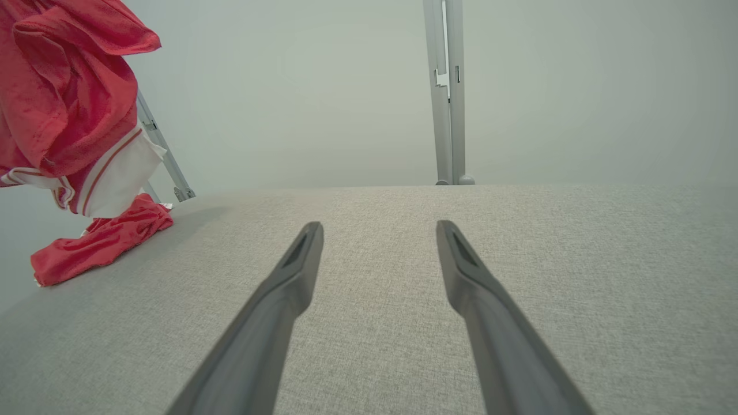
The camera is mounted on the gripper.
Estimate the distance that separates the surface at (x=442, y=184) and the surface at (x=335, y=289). 21.6 in
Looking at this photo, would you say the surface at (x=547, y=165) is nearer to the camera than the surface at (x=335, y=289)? no
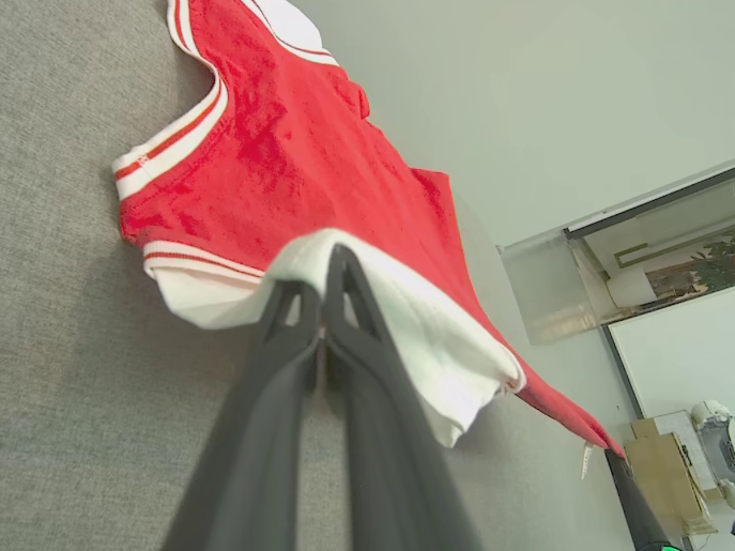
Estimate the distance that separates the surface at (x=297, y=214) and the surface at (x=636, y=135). 40.8 in
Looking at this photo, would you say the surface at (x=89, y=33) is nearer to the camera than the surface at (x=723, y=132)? yes
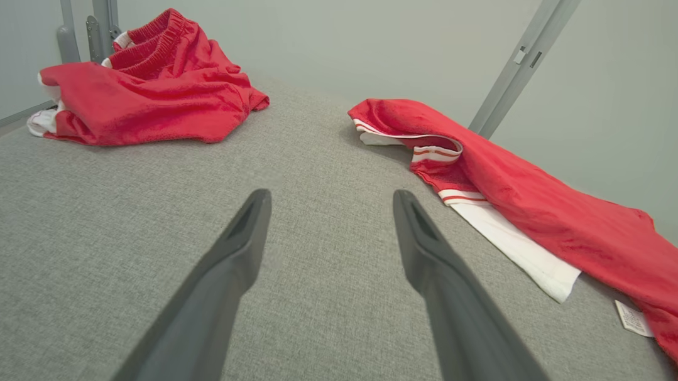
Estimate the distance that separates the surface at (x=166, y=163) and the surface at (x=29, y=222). 3.9 in
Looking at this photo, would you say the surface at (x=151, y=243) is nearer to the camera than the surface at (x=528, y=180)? yes
